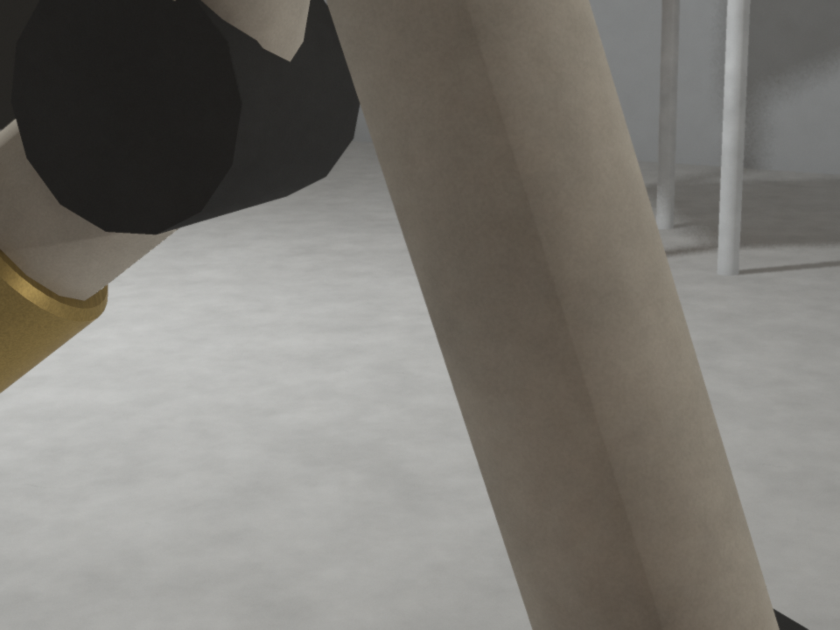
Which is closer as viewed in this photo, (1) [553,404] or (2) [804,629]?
(1) [553,404]

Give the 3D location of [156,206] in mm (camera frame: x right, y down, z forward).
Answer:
(-74, -31, 335)

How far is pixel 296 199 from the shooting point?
240.7cm

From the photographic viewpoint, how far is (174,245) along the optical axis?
1905 mm

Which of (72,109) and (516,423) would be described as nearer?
(516,423)

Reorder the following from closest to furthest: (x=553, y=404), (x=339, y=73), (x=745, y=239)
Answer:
(x=553, y=404) → (x=339, y=73) → (x=745, y=239)

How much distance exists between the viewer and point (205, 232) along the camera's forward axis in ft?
6.645

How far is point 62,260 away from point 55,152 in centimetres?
3.5

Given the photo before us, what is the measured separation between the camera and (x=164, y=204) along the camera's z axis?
33.4cm

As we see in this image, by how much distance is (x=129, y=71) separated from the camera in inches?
12.94

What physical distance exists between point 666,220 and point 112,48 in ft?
5.578

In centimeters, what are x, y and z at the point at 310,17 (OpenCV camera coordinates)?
(-3.4, -9.3, 37.3)

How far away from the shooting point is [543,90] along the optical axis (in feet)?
0.830

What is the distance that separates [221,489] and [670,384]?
0.656 m

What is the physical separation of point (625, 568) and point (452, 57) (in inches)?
4.61

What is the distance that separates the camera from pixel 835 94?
101.77 inches

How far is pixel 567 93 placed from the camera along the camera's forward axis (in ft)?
0.838

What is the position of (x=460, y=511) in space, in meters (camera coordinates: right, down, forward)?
(0.028, 0.136, 0.830)

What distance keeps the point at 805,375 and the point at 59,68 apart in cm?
93.1

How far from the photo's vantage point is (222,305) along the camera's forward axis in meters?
1.474

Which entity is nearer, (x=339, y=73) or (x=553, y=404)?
(x=553, y=404)

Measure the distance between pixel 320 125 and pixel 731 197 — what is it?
127.7cm

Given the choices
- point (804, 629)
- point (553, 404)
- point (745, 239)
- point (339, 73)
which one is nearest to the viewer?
point (553, 404)
